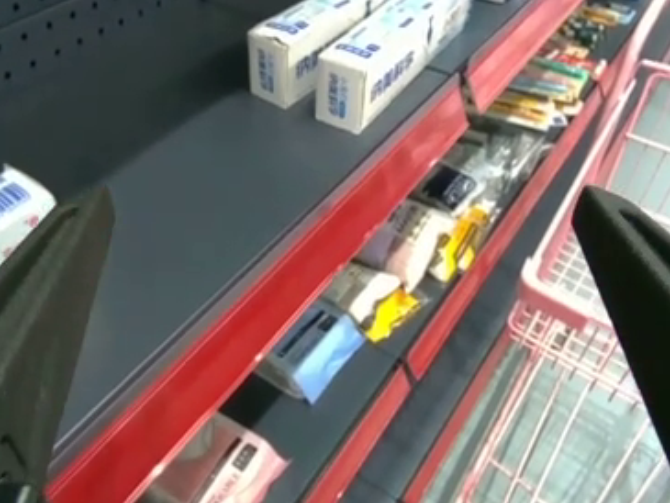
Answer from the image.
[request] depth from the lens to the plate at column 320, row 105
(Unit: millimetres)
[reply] I don't see a plate.
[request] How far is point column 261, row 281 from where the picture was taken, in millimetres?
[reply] Its depth is about 339 mm.
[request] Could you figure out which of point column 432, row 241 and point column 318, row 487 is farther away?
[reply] That's point column 432, row 241.
